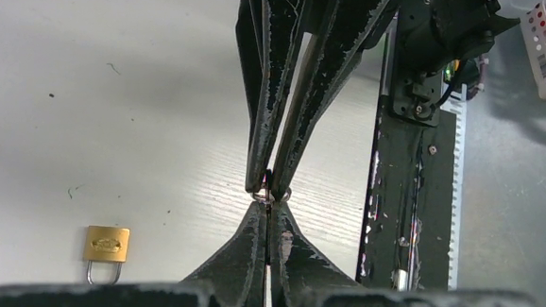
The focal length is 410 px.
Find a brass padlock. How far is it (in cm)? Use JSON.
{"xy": [105, 241], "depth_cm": 37.6}
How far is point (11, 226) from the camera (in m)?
0.365
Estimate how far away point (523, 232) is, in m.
0.534
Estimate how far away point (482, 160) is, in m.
0.543
